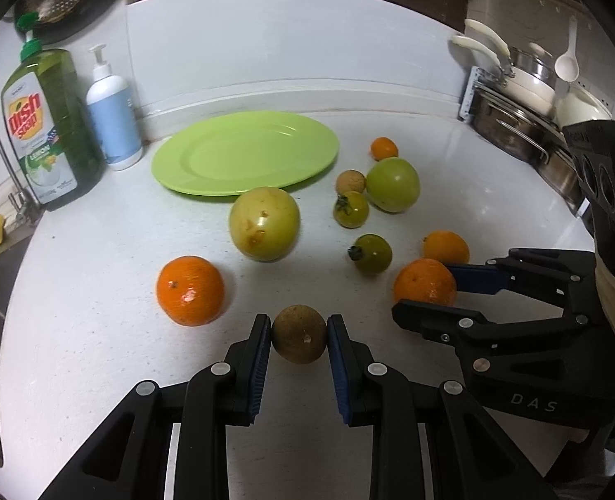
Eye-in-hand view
farther item, the small brown round fruit at (299, 333) vs point (500, 193) ... Point (500, 193).
nearer item, point (232, 97) vs the white counter at (95, 349) ... The white counter at (95, 349).
estimated depth of point (495, 359) ... 0.068 metres.
point (289, 278) observed depth ... 0.171 metres.
est. distance the small brown round fruit at (299, 333) to the white counter at (95, 349) ... 0.145 metres.
point (299, 412) ↔ point (500, 193) distance ... 0.375 metres.
